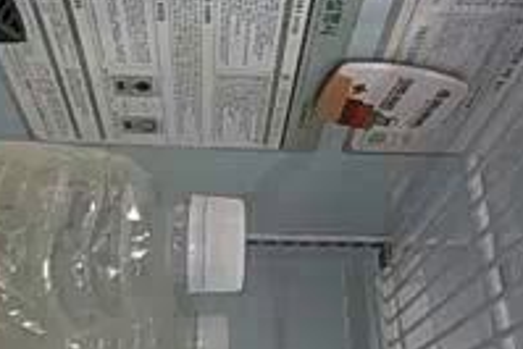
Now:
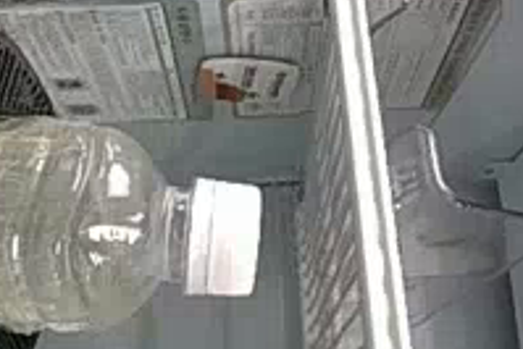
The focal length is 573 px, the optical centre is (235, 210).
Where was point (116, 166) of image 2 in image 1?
moved
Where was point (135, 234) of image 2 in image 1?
moved
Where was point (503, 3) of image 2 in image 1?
out of view
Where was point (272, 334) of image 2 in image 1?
out of view
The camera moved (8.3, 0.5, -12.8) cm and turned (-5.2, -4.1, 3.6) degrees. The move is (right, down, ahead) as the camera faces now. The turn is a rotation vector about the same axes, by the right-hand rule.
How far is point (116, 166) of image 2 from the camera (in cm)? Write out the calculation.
Match in image 1: it moved, so can't triangulate
Estimated depth ≈ 14.1 cm
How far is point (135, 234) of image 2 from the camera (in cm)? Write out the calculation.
Match in image 1: it moved, so can't triangulate
Estimated depth ≈ 14.2 cm
